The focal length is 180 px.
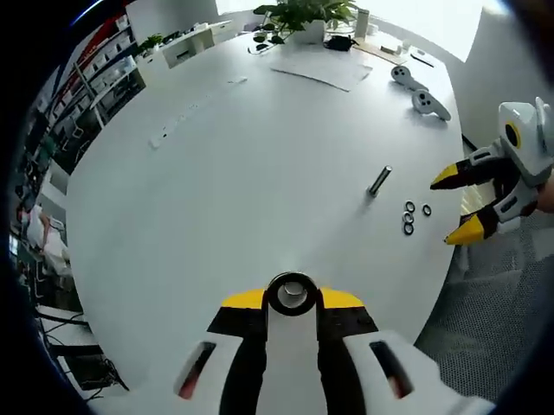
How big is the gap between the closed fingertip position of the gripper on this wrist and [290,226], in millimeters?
108

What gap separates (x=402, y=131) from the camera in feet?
0.967

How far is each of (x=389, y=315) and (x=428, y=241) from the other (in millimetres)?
122

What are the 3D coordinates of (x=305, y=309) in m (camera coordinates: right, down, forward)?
(0.012, 0.073, 0.121)

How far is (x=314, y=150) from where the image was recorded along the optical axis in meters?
0.275

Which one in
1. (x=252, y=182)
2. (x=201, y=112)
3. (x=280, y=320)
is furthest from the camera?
(x=201, y=112)

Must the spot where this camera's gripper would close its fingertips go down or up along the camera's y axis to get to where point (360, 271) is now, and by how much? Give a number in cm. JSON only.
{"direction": "down", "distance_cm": 2.4}

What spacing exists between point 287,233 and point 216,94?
39.3cm

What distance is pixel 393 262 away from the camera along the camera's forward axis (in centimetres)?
20.3

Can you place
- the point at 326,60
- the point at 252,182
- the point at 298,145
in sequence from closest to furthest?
1. the point at 252,182
2. the point at 298,145
3. the point at 326,60

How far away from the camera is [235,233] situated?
228mm

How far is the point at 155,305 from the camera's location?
0.615 ft

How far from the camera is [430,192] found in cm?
24.0

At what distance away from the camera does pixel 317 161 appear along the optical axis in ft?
0.874

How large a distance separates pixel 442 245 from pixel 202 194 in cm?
38.0

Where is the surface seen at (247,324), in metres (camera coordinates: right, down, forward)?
(-0.019, 0.051, 0.068)

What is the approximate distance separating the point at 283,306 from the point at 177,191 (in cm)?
24.6

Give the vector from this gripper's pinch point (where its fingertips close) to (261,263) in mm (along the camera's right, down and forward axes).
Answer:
(-31, 14, 88)

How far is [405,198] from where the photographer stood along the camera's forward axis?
23.7 centimetres

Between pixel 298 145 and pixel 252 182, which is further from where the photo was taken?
pixel 298 145

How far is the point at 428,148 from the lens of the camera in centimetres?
27.9

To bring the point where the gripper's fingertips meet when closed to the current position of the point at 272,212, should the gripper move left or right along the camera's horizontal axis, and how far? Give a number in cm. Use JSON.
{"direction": "left", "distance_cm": 2.0}

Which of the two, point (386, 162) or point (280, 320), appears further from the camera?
point (386, 162)

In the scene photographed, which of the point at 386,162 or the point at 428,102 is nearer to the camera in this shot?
the point at 386,162

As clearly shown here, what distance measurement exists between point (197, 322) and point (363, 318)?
0.213 m

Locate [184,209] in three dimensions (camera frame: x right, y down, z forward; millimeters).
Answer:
(-158, -1, 244)

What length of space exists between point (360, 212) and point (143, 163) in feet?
1.406
